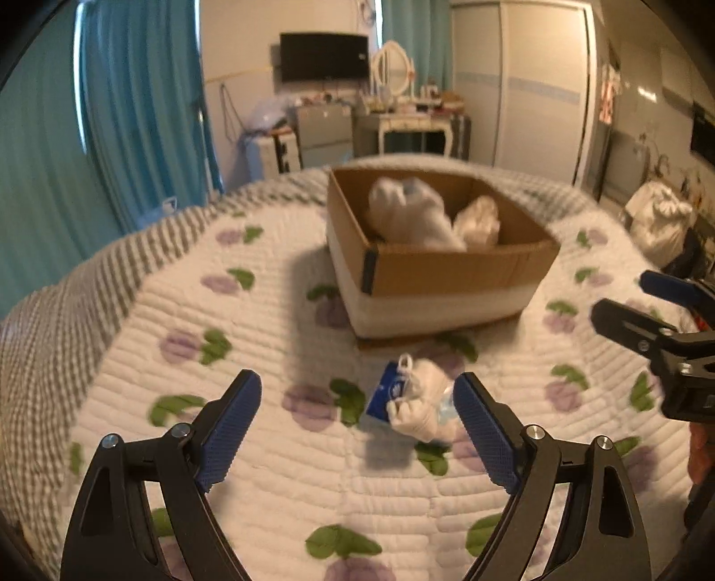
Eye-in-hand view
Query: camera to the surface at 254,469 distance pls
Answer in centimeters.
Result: Depth: 15.3 cm.
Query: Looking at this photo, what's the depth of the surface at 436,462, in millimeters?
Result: That's 176 mm.
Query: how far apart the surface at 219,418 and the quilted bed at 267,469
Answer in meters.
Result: I'd say 0.117 m.
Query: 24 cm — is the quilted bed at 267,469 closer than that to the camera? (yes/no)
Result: Yes
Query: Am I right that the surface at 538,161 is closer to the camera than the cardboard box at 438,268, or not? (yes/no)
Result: No
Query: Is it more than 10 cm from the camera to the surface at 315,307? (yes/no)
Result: Yes
